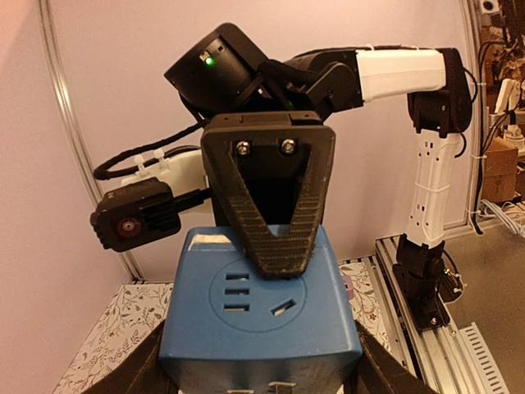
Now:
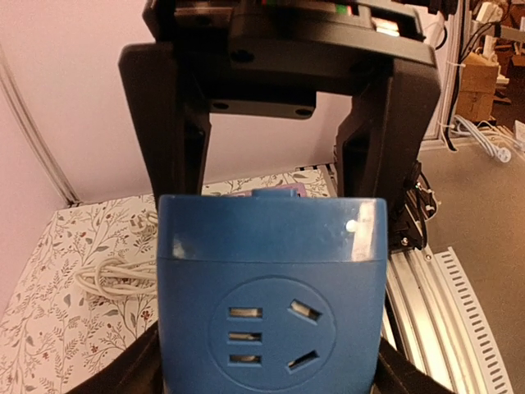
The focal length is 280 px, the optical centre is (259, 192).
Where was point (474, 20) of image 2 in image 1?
[492, 114]
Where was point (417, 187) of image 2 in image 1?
[447, 273]
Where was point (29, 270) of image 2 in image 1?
[96, 334]
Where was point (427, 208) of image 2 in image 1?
[455, 290]
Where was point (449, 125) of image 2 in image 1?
[476, 212]
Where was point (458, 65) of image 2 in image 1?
[480, 157]
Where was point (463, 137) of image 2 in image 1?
[490, 219]
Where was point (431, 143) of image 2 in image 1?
[460, 229]
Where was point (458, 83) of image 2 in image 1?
[482, 172]
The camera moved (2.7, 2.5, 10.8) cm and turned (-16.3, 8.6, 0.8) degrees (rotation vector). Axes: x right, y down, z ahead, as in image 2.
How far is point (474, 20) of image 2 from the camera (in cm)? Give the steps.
Match in image 1: (492, 114)
Lens distortion: too large to triangulate
Estimated depth: about 39.4 cm
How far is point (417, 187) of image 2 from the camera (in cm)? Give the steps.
Match in image 1: (447, 273)
Lens distortion: too large to triangulate
Estimated depth: about 47.7 cm
